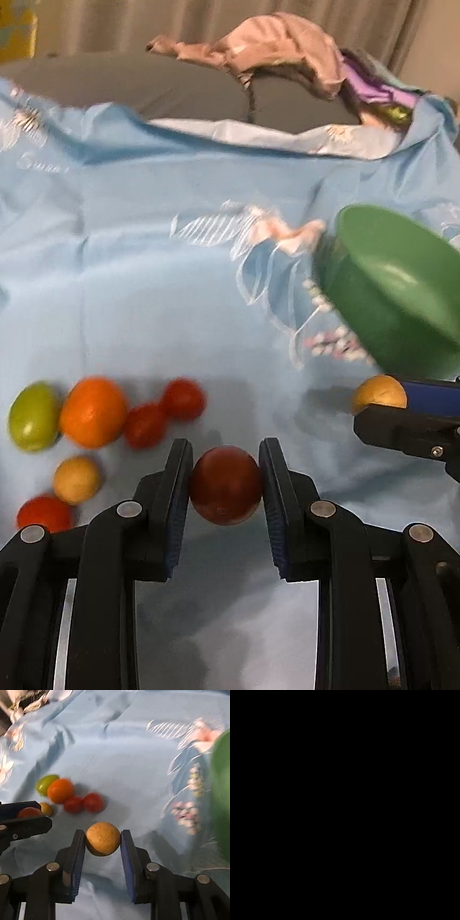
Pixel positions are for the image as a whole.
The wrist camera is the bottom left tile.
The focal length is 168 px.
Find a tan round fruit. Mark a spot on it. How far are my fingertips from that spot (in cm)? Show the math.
Where the fingertips would meet: pixel (105, 839), depth: about 12.9 cm
Tan round fruit: pixel (102, 838), depth: about 10.7 cm
Forward = object depth - fingertip depth = 10.7 - 12.9 = -2.2 cm
Right of the fingertips: about -0.2 cm
Down from the fingertips: about -0.7 cm
Straight-line distance = sqrt(forward^2 + right^2 + down^2) = sqrt((-2.2)^2 + (-0.2)^2 + (-0.7)^2) = 2.3 cm
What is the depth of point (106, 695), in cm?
47.1
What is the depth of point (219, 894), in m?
0.051
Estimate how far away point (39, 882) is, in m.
0.065
